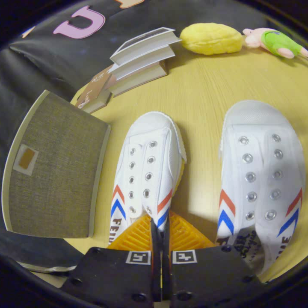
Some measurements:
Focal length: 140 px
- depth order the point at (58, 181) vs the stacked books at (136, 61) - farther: The stacked books at (136, 61).
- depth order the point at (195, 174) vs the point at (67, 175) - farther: The point at (67, 175).
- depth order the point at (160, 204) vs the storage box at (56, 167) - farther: The storage box at (56, 167).
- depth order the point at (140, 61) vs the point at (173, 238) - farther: The point at (140, 61).
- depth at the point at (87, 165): 23.1 cm.
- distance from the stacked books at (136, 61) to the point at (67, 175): 28.9 cm.
